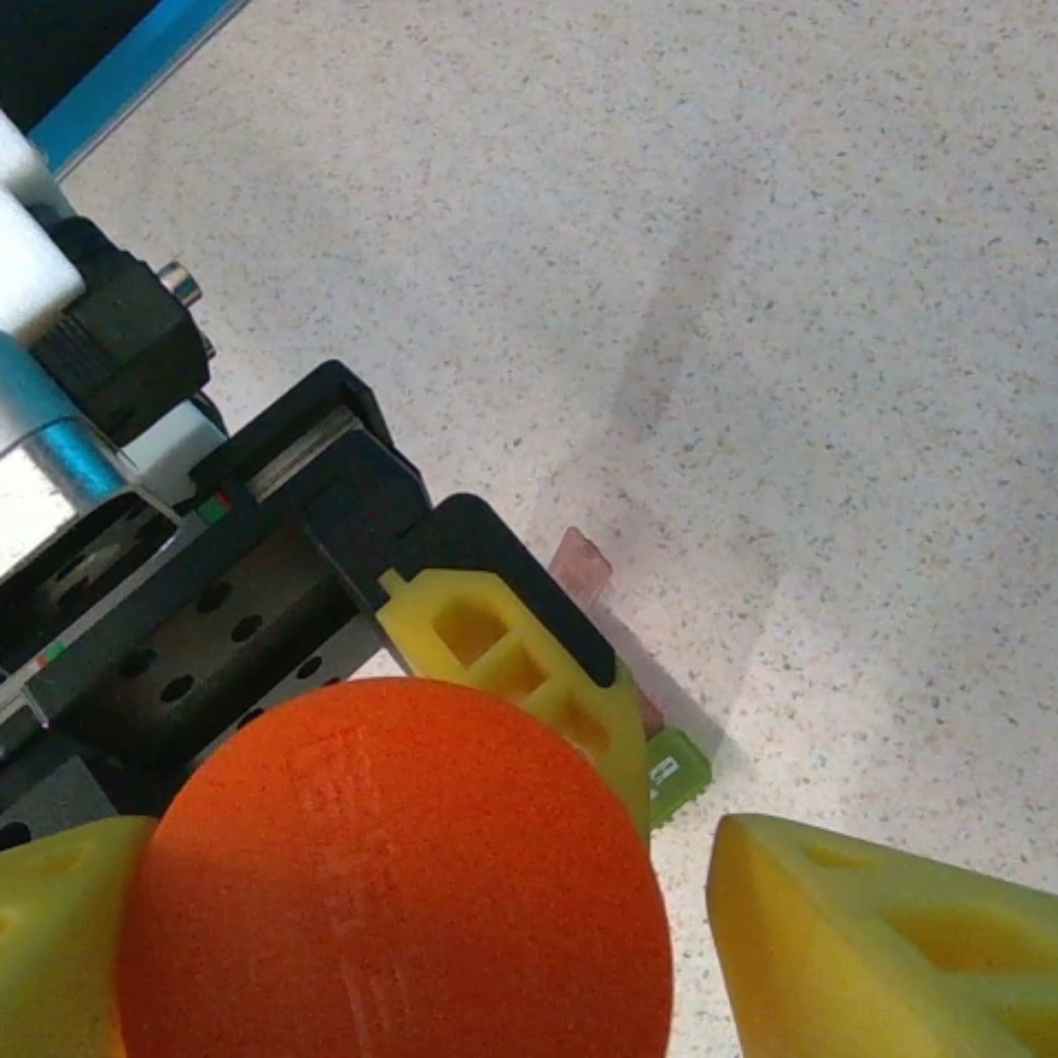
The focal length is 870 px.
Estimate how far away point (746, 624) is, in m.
0.39
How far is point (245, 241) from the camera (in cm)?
54.5
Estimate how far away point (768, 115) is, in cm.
45.8
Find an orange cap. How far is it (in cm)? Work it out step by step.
Pixel: (393, 871)
Opposite edges: (142, 868), (649, 868)
Span in pixels = 649 - 142 = 507 px
True span: about 4.5 cm
Depth = focal length * true span / span in pixels = 870 * 4.5 / 507 = 7.7 cm
